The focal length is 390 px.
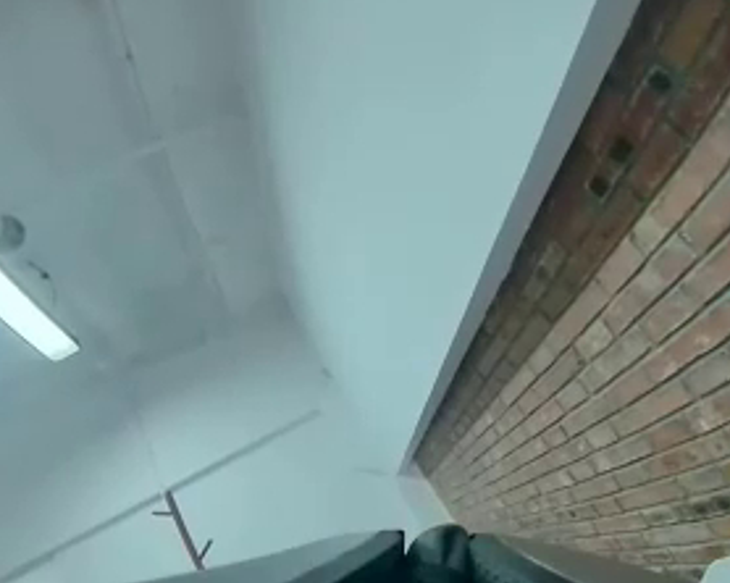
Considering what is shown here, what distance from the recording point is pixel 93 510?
96.18 inches

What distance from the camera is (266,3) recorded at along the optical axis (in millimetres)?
1218

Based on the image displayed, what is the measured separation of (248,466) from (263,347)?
3.060ft

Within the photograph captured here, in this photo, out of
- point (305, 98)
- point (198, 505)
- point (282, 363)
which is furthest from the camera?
point (282, 363)

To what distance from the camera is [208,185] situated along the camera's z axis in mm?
2294

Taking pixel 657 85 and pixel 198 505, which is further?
pixel 198 505

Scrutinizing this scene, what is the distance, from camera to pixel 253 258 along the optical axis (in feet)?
9.548

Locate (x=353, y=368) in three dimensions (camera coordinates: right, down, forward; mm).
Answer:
(-72, 427, 2201)

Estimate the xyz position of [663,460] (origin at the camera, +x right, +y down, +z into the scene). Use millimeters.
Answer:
(604, 340, 626)

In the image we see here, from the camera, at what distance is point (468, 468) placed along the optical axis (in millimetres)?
1671

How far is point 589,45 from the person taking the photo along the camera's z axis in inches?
16.10

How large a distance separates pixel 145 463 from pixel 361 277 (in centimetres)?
240.1

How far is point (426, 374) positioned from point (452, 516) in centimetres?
160.2

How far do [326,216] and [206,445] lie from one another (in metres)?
2.136

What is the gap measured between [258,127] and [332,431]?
2066 millimetres

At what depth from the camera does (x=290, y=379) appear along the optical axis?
306.7 centimetres

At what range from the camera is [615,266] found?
0.617m

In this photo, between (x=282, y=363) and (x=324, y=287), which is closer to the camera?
(x=324, y=287)

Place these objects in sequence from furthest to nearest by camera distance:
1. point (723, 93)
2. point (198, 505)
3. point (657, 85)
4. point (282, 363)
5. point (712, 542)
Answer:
1. point (282, 363)
2. point (198, 505)
3. point (712, 542)
4. point (657, 85)
5. point (723, 93)

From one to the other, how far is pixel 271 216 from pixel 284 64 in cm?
120.7

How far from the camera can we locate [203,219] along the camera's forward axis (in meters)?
2.465

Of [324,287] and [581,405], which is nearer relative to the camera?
[581,405]

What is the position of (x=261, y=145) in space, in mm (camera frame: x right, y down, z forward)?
(-519, -719, 1967)
